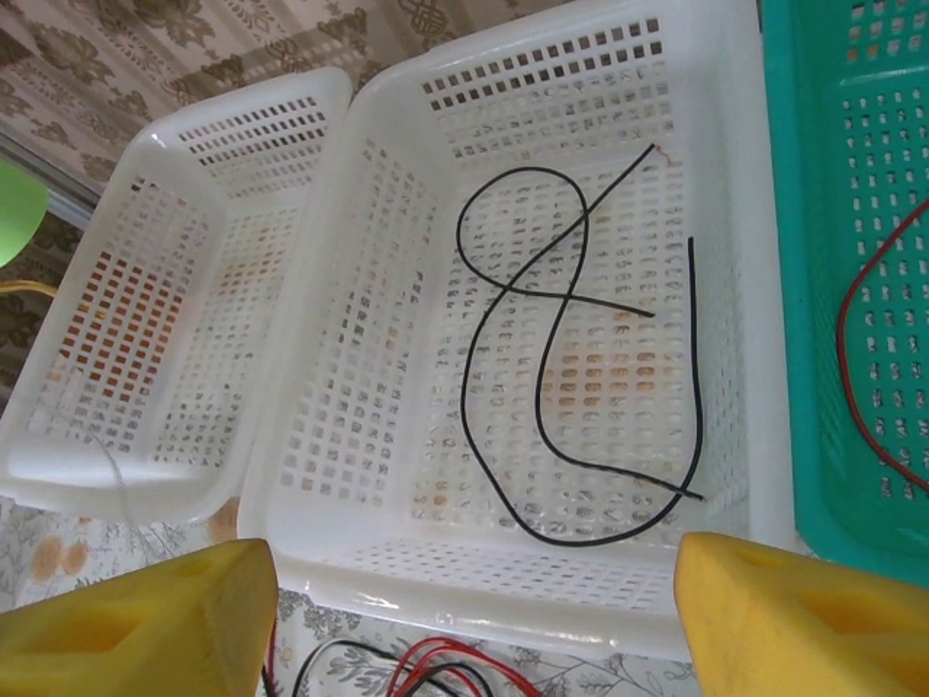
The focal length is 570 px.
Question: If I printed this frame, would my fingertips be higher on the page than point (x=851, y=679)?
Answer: yes

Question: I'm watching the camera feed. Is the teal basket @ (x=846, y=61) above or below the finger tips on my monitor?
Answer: above

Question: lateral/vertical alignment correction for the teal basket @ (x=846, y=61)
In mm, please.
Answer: 240 to the right, 86 up

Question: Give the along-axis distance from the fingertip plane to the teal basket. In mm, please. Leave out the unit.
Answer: 325

